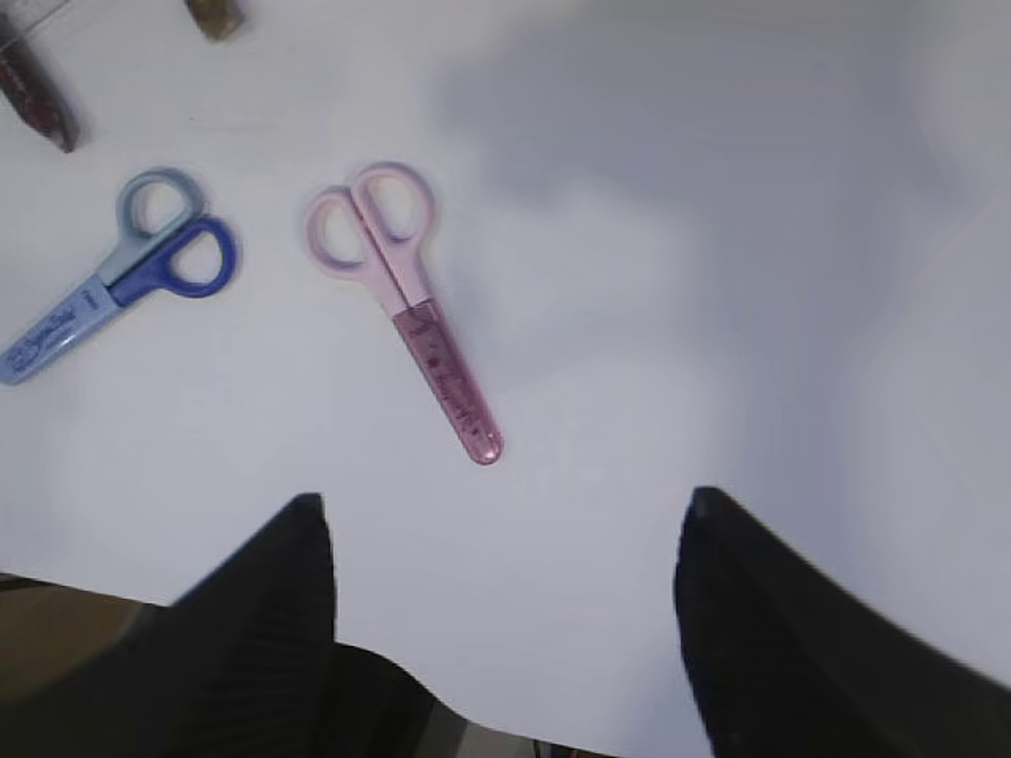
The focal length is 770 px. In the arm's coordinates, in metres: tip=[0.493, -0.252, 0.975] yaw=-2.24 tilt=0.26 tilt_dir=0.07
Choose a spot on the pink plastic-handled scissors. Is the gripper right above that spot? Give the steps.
Pink plastic-handled scissors: at (390, 269)
Going straight down, the gripper lands at: (577, 307)
Gap right in the picture ≈ -0.073 m
Gap up in the picture ≈ 0.013 m
Picture right, in the arm's axes = (cos(yaw), sin(yaw)) = (cos(-2.24), sin(-2.24)) = (-0.620, -0.784)
Picture up, in the arm's axes = (-sin(yaw), cos(yaw)) = (0.784, -0.620)
Move = gap right × picture right + gap up × picture up = -0.073 × (-0.620, -0.784) + 0.013 × (0.784, -0.620) = (0.055, 0.049) m
Target = tip + move = (0.493, -0.252) + (0.055, 0.049) = (0.548, -0.203) m
Length of the move = √(0.055² + 0.049²) = 0.074 m
Lined up (within 0.02 m)? 0.074 ≥ 0.02, so no
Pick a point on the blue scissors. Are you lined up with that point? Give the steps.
Blue scissors: at (138, 269)
Going straight down, the gripper lands at: (577, 307)
Gap right in the picture ≈ -0.176 m
Gap up in the picture ≈ 0.011 m
Picture right, in the arm's axes = (cos(yaw), sin(yaw)) = (cos(-2.24), sin(-2.24)) = (-0.620, -0.784)
Picture up, in the arm's axes = (-sin(yaw), cos(yaw)) = (0.784, -0.620)
Move = gap right × picture right + gap up × picture up = -0.176 × (-0.620, -0.784) + 0.011 × (0.784, -0.620) = (0.118, 0.131) m
Target = tip + move = (0.493, -0.252) + (0.118, 0.131) = (0.611, -0.121) m
Length of the move = √(0.118² + 0.131²) = 0.176 m
Lined up (within 0.02 m)? 0.176 ≥ 0.02, so no
